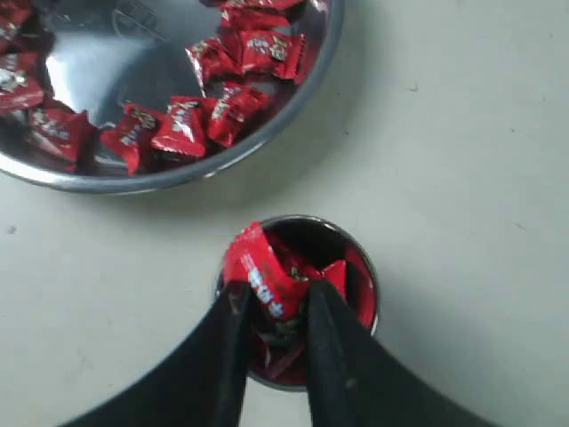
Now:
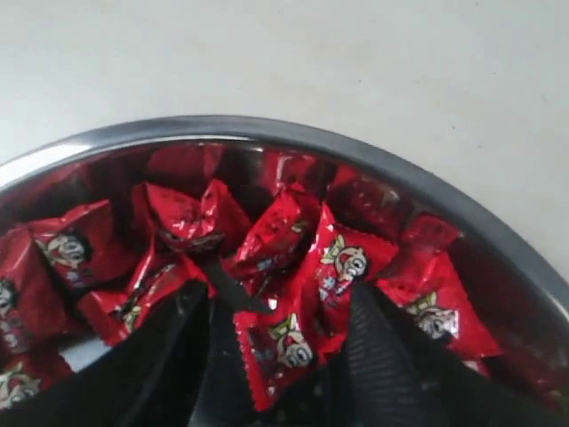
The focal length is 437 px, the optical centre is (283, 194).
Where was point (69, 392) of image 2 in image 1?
on the gripper
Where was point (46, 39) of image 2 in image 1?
out of view
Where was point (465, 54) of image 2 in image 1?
out of view
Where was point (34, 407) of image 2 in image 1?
on the gripper
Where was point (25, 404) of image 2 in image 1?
on the gripper
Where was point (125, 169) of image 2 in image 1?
out of view
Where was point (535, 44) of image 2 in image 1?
out of view
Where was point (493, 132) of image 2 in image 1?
out of view
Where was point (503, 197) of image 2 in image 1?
out of view
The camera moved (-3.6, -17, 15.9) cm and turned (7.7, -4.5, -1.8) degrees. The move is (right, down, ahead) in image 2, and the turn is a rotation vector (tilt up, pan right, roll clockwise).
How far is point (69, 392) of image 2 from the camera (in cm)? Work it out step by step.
Match in image 1: it moves with the camera, so can't triangulate
Estimated depth ≈ 6.6 cm
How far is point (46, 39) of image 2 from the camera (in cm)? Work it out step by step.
Match in image 1: out of view, so can't triangulate
Estimated depth ≈ 18.4 cm
